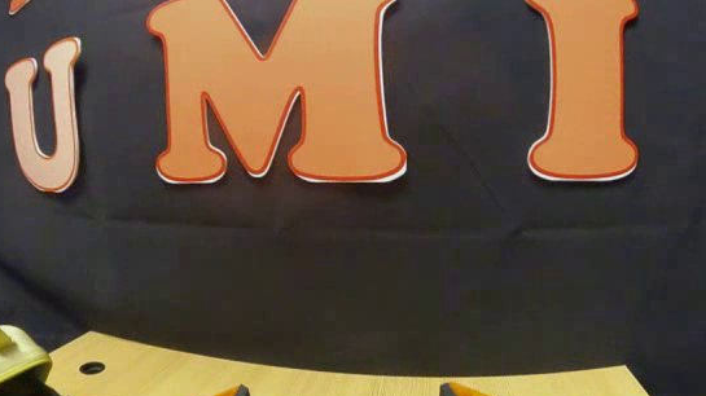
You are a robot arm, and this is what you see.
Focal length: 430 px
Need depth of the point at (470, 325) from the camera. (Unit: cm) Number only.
57.3
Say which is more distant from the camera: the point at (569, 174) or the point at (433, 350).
point at (433, 350)
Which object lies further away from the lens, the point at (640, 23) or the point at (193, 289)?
point at (193, 289)
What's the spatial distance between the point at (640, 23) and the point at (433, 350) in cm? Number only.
62.2
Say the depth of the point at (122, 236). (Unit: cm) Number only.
63.8
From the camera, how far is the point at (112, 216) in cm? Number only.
63.1
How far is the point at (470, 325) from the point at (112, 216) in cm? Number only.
61.8
